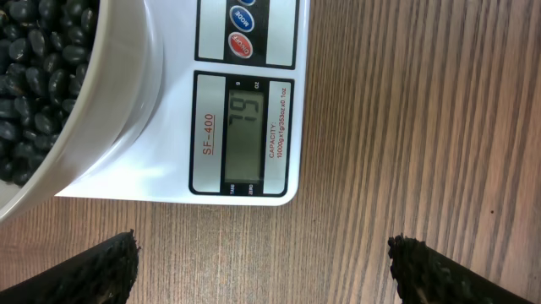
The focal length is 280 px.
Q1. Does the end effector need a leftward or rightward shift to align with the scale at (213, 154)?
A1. Should be left.

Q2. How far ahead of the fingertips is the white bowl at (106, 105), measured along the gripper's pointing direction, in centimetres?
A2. 0.8 centimetres or so.

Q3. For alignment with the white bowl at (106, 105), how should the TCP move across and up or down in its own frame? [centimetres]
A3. Move the gripper 4.8 centimetres left and 4.9 centimetres up.

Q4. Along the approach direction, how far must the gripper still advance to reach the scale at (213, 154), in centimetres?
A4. Still 6.6 centimetres.

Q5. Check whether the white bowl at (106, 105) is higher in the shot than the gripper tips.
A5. Yes.

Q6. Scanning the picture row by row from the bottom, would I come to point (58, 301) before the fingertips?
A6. Yes.

